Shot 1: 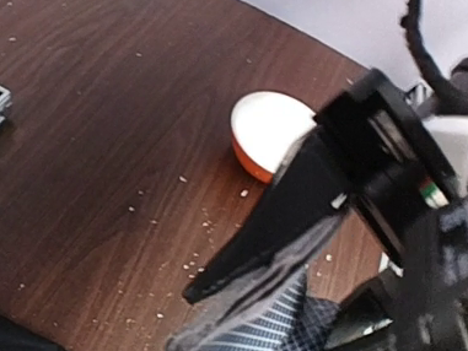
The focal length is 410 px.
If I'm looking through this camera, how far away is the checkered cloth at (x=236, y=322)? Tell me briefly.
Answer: I'd say 10.0 centimetres.
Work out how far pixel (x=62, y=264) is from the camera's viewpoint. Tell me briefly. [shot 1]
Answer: Its depth is about 34.0 centimetres.
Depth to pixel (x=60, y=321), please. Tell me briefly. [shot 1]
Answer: Its depth is about 31.3 centimetres.
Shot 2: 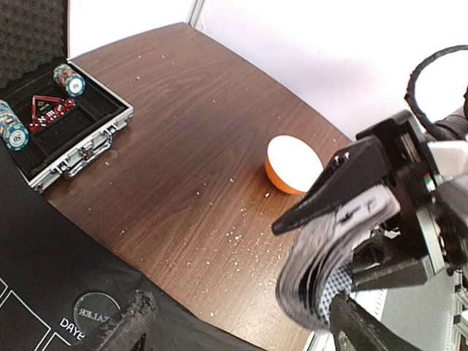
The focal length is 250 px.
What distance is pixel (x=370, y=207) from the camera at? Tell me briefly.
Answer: 9.2 centimetres or so.
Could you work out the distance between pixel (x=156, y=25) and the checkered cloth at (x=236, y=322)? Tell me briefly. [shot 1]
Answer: Looks like 54.1 centimetres.
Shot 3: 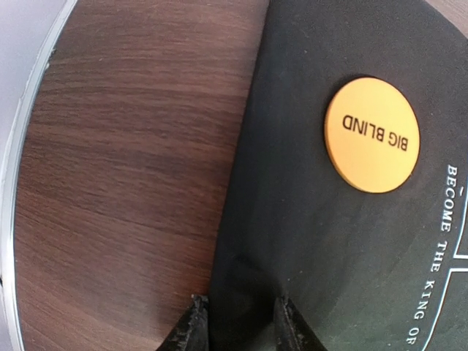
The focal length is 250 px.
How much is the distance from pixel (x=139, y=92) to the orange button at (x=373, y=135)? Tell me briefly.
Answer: I get 9.9 centimetres.
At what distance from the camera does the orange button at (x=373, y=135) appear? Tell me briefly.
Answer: Its depth is about 8.7 centimetres.
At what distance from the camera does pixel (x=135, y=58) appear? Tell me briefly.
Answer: Roughly 9.5 centimetres.
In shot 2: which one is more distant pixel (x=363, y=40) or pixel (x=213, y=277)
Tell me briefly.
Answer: Pixel (x=363, y=40) lies farther out.
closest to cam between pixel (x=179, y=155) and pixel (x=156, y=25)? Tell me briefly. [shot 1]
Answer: Going with pixel (x=179, y=155).
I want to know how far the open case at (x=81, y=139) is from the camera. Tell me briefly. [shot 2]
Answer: About 29.5 centimetres.
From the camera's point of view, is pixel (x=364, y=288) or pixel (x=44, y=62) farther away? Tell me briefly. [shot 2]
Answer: My answer is pixel (x=44, y=62).
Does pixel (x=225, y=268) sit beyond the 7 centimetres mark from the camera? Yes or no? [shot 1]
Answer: Yes.
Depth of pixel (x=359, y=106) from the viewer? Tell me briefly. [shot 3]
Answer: 8.7 centimetres or so.
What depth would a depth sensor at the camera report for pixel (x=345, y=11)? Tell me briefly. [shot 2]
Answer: 48.8 centimetres from the camera.
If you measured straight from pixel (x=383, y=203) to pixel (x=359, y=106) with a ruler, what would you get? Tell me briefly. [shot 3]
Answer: Looks like 4.0 centimetres.
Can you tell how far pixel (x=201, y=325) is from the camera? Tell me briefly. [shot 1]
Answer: About 10.3 centimetres.
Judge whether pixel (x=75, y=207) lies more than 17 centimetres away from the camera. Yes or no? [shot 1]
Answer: Yes.
